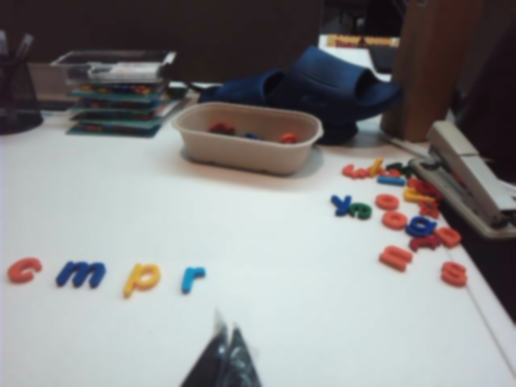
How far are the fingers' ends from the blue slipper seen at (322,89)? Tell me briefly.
The blue slipper seen at (322,89) is 44.4 centimetres away.
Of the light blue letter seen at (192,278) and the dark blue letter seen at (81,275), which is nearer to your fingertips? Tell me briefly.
Closer one's the light blue letter.
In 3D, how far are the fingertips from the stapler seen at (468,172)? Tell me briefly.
Distance is 36.5 centimetres.
